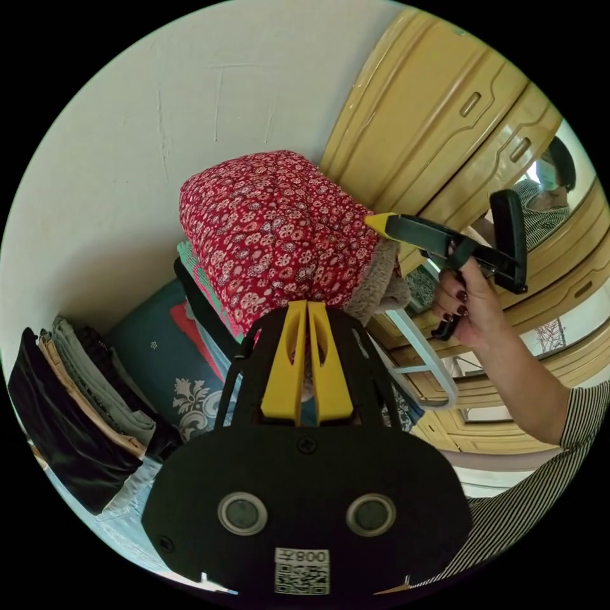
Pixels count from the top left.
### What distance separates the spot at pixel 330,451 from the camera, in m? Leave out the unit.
0.046

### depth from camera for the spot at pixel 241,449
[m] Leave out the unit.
0.045

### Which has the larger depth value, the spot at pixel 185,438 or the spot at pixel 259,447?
spot at pixel 185,438

